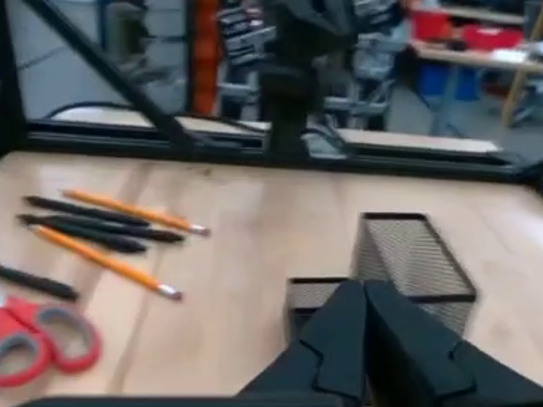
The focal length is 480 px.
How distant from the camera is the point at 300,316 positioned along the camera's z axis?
38.8 centimetres

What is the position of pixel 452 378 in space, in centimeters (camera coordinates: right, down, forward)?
(2.3, 2.3, 5.9)

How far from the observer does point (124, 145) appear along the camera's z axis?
0.646 metres

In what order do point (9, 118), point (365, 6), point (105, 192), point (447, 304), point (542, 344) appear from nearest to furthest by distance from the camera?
point (447, 304) → point (542, 344) → point (365, 6) → point (105, 192) → point (9, 118)

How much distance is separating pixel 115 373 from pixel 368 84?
2.004m

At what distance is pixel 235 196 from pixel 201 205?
0.046 metres

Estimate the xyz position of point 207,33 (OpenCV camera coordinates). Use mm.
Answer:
(-300, -816, 2334)

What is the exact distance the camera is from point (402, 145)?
28.61 inches

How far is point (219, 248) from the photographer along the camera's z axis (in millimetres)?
479

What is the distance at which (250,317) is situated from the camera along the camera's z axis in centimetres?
39.6

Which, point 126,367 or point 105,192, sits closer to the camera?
point 126,367

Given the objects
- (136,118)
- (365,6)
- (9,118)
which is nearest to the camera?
(365,6)

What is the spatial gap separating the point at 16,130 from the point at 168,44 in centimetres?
198.9

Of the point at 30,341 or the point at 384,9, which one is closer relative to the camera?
the point at 30,341

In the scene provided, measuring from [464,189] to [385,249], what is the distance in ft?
1.195

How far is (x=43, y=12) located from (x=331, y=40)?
14.26 inches

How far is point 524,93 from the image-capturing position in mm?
3595

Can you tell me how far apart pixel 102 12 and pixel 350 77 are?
182.5 centimetres

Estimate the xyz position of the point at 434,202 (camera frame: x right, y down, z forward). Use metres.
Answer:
(0.214, -0.001, 0.605)

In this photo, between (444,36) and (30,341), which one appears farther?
(444,36)

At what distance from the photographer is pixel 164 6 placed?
239.4cm

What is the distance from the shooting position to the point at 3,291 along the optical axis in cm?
40.3

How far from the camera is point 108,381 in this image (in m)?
0.330
